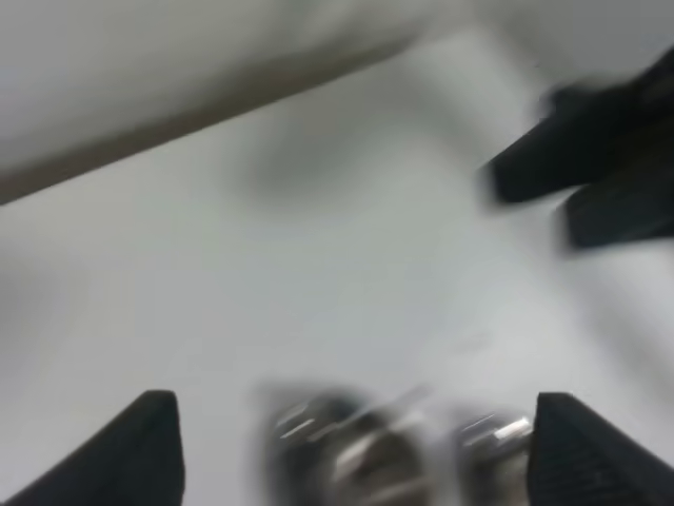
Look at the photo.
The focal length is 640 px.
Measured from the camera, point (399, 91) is 50 centimeters away.
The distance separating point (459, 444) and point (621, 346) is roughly 23 centimeters.
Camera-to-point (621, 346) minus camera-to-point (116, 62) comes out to 18 centimeters.
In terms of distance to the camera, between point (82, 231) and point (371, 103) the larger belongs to point (371, 103).
